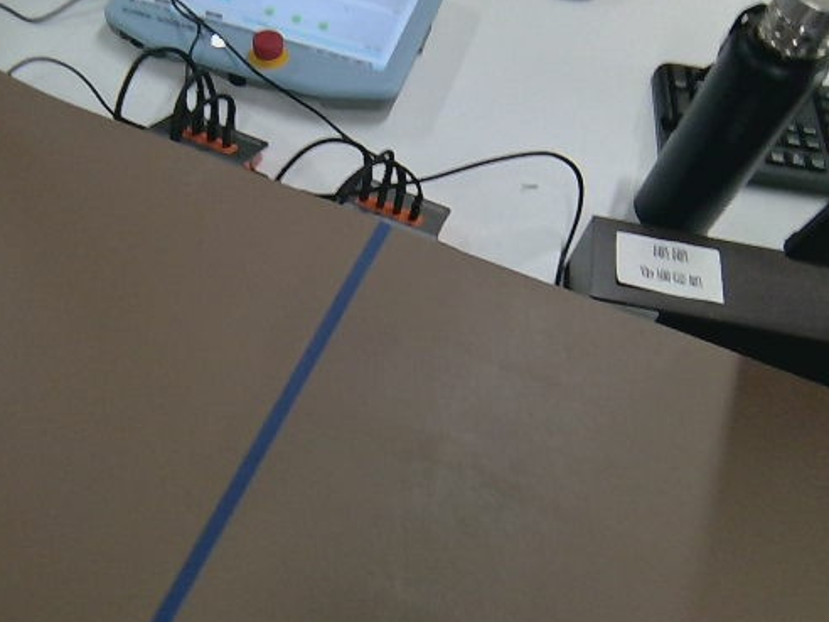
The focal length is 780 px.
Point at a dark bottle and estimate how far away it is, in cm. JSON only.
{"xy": [743, 110], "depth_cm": 52.2}
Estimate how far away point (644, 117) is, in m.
0.713
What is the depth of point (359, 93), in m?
0.672
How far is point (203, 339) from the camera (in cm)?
47.2
